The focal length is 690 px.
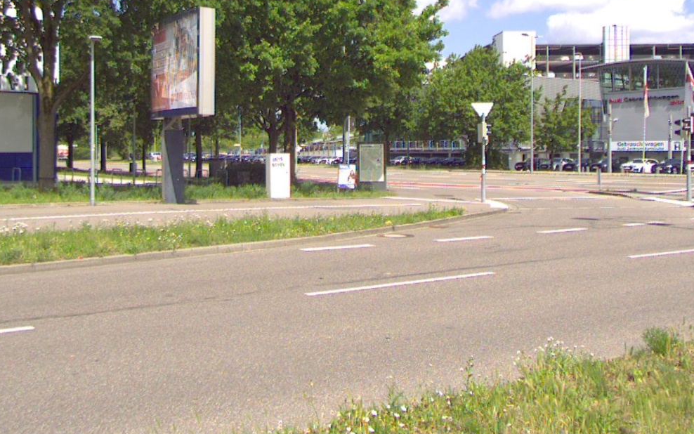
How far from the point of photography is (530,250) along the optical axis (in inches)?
449

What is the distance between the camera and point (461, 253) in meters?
10.9

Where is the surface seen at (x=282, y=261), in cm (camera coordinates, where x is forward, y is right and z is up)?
(985, -93, -61)

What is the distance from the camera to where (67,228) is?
40.4 ft

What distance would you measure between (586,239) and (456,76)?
59571mm

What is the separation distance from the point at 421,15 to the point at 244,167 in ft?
39.1

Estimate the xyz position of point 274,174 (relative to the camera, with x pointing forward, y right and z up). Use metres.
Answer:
(22.92, -2.46, 1.37)

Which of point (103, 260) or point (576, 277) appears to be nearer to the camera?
point (576, 277)

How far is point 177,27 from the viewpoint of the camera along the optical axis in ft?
62.9

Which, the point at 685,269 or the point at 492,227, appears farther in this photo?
the point at 492,227

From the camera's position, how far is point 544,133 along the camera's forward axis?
6600cm

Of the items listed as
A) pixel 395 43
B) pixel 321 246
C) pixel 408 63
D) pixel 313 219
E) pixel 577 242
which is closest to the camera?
pixel 321 246

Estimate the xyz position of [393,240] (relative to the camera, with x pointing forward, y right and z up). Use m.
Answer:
(12.57, 0.80, -0.39)

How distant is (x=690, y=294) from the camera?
7842 mm

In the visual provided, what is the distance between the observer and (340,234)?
44.6ft

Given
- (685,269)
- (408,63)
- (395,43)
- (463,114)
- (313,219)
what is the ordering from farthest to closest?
(463,114)
(408,63)
(395,43)
(313,219)
(685,269)

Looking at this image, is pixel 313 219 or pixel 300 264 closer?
pixel 300 264

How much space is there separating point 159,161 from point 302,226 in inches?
327

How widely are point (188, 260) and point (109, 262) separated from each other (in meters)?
1.16

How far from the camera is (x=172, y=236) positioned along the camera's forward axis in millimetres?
11248

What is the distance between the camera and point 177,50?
19112 millimetres

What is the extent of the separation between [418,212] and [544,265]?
7826 millimetres

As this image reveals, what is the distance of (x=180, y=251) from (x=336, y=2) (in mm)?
18652
